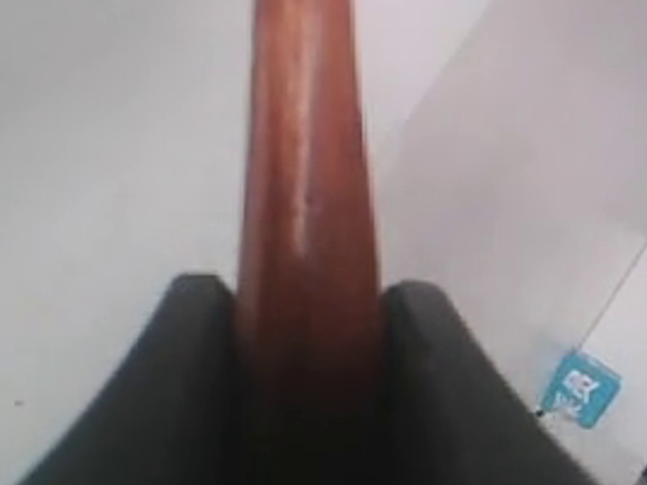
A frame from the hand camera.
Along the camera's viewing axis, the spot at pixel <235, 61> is 12.2 inches out.
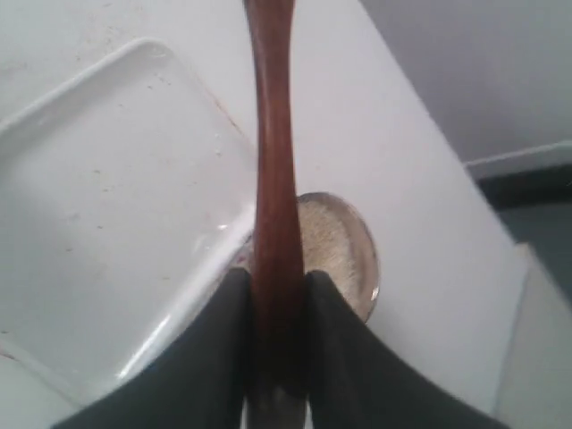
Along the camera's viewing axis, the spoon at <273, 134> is 4.2 inches out.
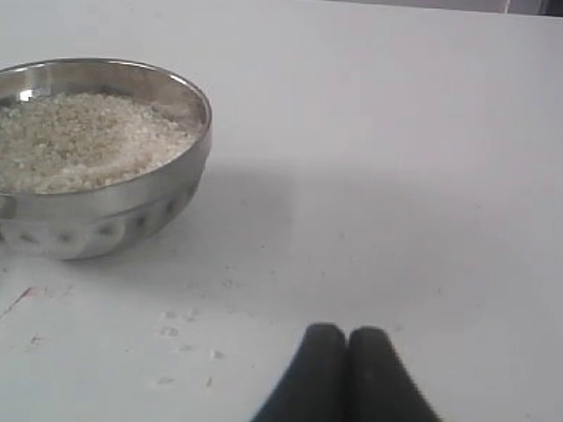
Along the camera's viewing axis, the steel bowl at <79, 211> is 13.5 inches out.
